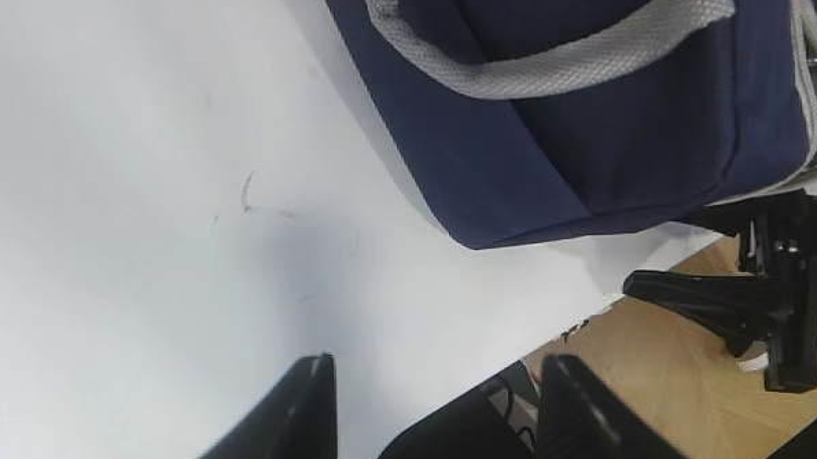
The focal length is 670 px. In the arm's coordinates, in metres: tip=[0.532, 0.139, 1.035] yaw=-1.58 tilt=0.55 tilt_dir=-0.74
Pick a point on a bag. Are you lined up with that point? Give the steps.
Bag: pixel (574, 77)
Where the gripper would land: (253, 298)
Offset right in the picture ~ 0.083 m
Offset up in the picture ~ 0.085 m
Picture right, in the arm's axes = (cos(yaw), sin(yaw)) = (cos(-1.58), sin(-1.58)) = (-0.009, -1.000)
Picture up, in the arm's axes = (-sin(yaw), cos(yaw)) = (1.000, -0.009)
Move = offset right * picture right + offset up * picture up = 0.083 * (-0.009, -1.000) + 0.085 * (1.000, -0.009) = (0.084, -0.084) m
Goal = tip + move = (0.532, 0.139) + (0.084, -0.084) = (0.616, 0.055) m
Distance to move = sqrt(0.084**2 + (-0.084)**2) = 0.119 m
Lined up (within 0.02 m)? 0.119 >= 0.02, so no
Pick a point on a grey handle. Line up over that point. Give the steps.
Grey handle: pixel (694, 0)
Where the gripper would land: (253, 298)
Offset right in the picture ~ 0.094 m
Offset up in the picture ~ 0.098 m
Picture right, in the arm's axes = (cos(yaw), sin(yaw)) = (cos(-1.58), sin(-1.58)) = (-0.009, -1.000)
Picture up, in the arm's axes = (-sin(yaw), cos(yaw)) = (1.000, -0.009)
Move = offset right * picture right + offset up * picture up = 0.094 * (-0.009, -1.000) + 0.098 * (1.000, -0.009) = (0.097, -0.095) m
Goal = tip + move = (0.532, 0.139) + (0.097, -0.095) = (0.629, 0.044) m
Distance to move = sqrt(0.097**2 + (-0.095)**2) = 0.136 m
Lined up before the move (within 0.02 m)? 0.136 >= 0.02, so no
